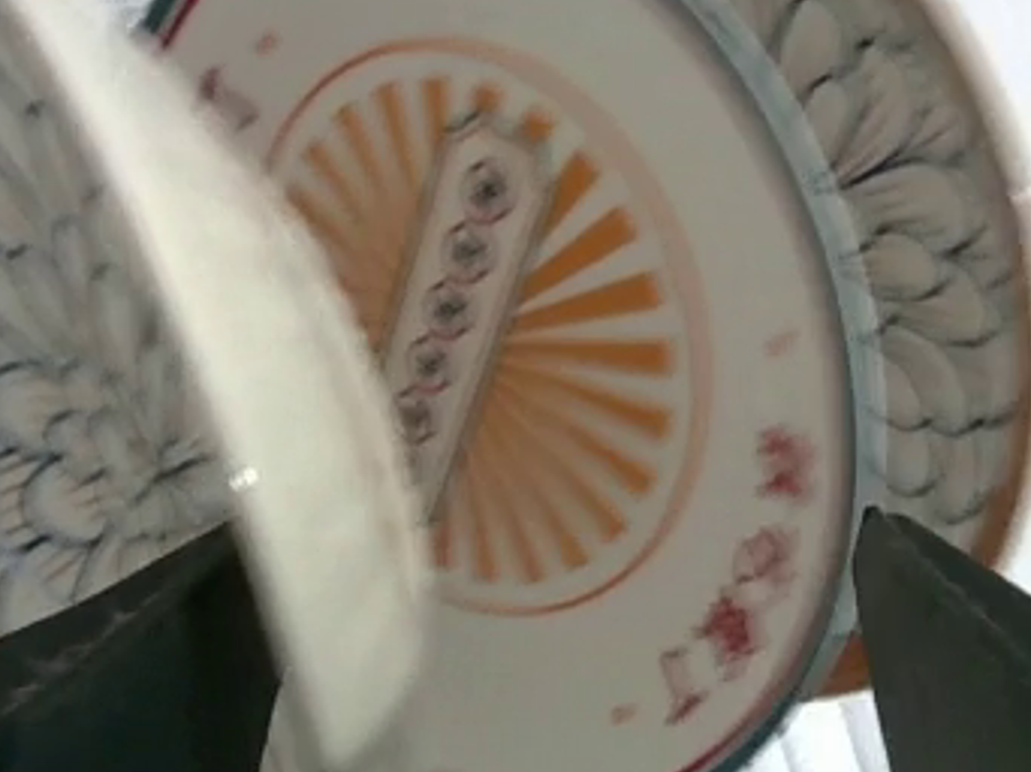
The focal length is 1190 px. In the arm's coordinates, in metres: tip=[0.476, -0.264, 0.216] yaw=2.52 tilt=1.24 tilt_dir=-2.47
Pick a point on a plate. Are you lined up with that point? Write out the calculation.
Plate: pixel (571, 209)
Where the gripper would land, going straight down: (102, 630)
Gap right in the image ≈ 0.033 m
Gap up in the image ≈ 0.069 m
Image right, in the arm's axes = (cos(yaw), sin(yaw)) = (cos(2.52), sin(2.52)) = (-0.813, 0.582)
Image up, in the arm's axes = (-sin(yaw), cos(yaw)) = (-0.582, -0.813)
Move = gap right · image right + gap up · image up = 0.033 · (-0.813, 0.582) + 0.069 · (-0.582, -0.813) = (-0.067, -0.037) m
New position = tip + move = (0.476, -0.264) + (-0.067, -0.037) = (0.409, -0.301) m
Length of the move = √((-0.067)² + (-0.037)²) = 0.077 m
Lined up (within 0.02 m)? 0.077 ≥ 0.02, so no
